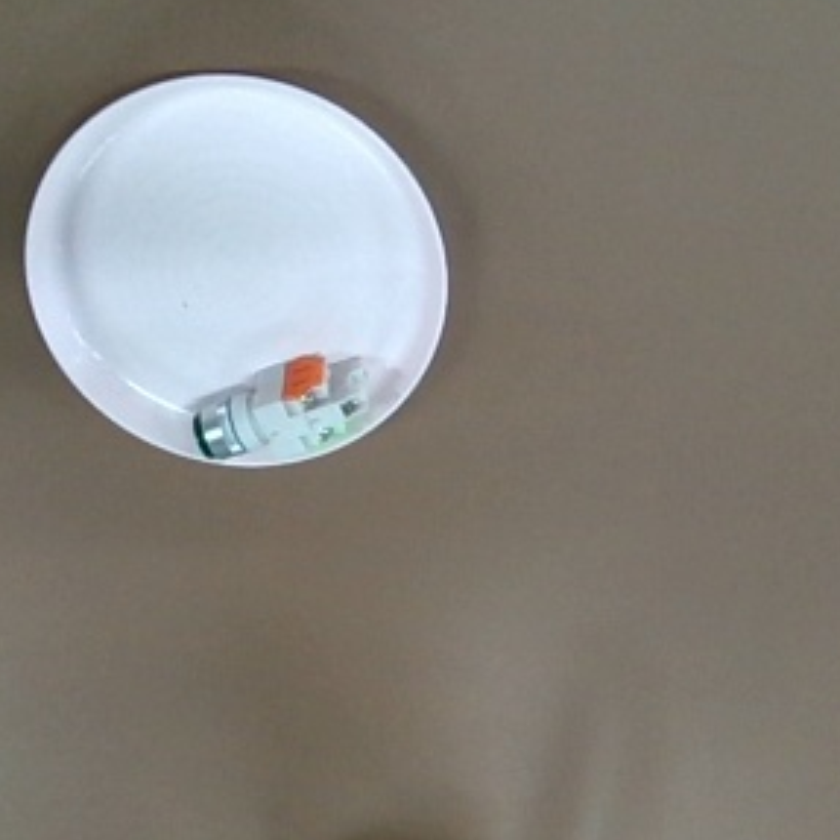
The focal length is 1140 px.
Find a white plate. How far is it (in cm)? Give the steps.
Pixel: (223, 223)
Edges: (31, 284), (441, 242)
Apparent size = √((441 − 31)² + (284 − 242)²) = 412 px
Real size ≈ 18.1 cm
Distance = focal length × real size ÷ apparent size = 1140 × 18.1 ÷ 412 = 50.1 cm
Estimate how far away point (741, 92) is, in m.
0.467
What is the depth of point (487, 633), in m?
0.636
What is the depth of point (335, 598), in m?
0.621
